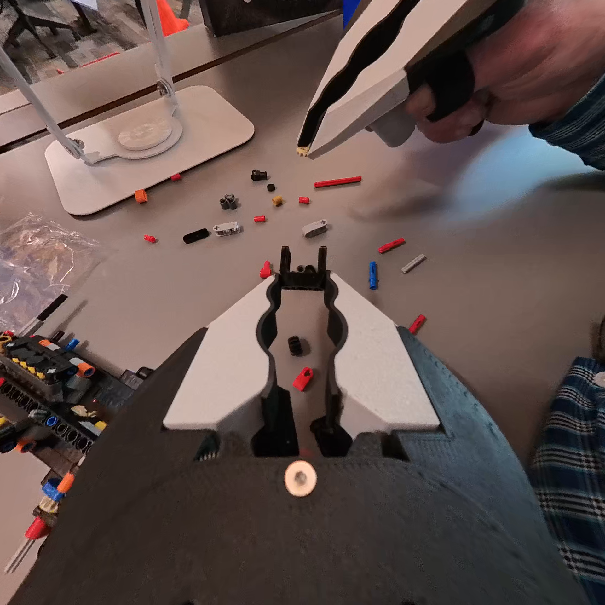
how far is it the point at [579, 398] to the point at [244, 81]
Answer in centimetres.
Just about 50.1 centimetres.
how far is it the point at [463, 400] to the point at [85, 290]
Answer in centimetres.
Just about 27.7 centimetres.
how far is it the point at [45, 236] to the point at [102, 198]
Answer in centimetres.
Just about 6.2 centimetres.
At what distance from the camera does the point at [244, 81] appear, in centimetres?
36.8 centimetres, roughly.
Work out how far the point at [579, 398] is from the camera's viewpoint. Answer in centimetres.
Roughly 14.7 centimetres.
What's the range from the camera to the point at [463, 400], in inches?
Depth: 2.7 inches.
